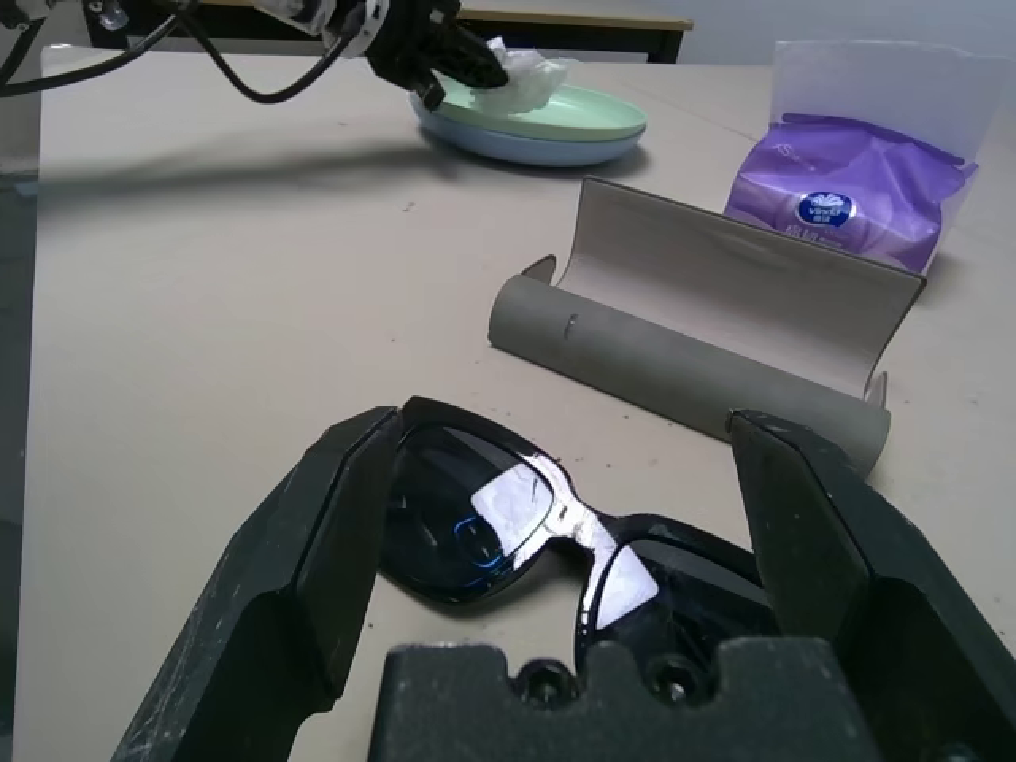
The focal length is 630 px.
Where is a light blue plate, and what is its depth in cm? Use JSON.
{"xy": [534, 151], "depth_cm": 42.7}
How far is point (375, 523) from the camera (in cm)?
11.0
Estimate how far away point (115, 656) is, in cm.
13.8
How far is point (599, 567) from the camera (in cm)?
15.4
